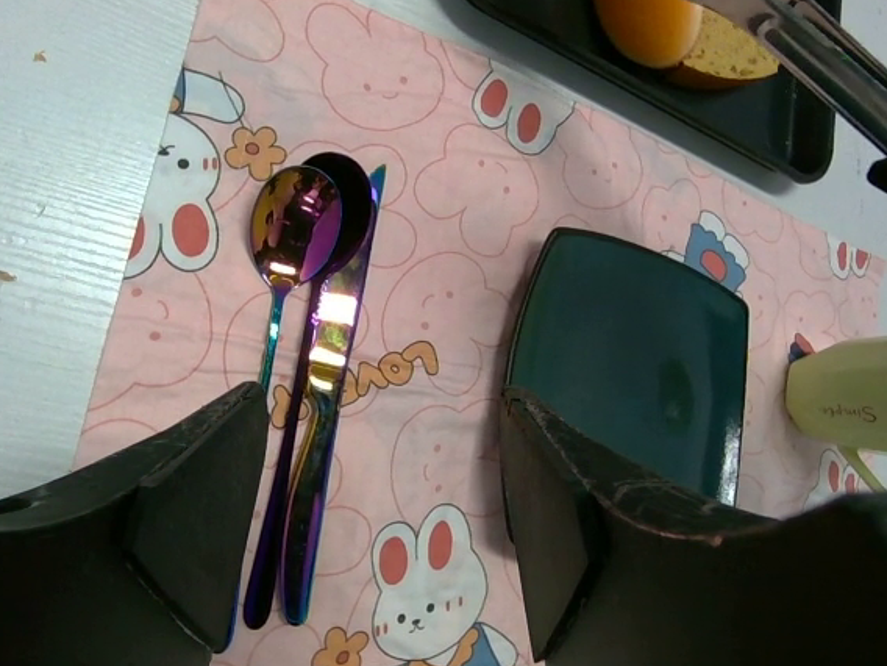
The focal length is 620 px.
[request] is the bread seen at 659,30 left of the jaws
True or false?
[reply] False.
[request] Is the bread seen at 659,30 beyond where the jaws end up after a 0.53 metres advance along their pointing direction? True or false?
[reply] False.
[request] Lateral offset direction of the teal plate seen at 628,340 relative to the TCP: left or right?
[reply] Right.
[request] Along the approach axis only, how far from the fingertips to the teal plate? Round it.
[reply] 0.14 metres.
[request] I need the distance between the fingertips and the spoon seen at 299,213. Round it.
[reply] 0.13 metres.
